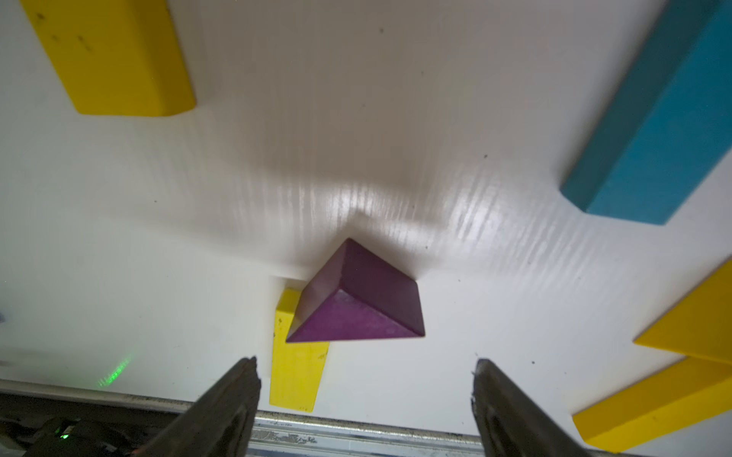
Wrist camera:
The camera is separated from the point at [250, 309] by 14 cm.
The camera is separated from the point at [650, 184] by 8 cm.
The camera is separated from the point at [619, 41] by 7 cm.
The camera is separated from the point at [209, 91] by 9 cm.
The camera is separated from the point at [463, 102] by 8 cm.
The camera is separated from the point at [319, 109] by 9 cm.
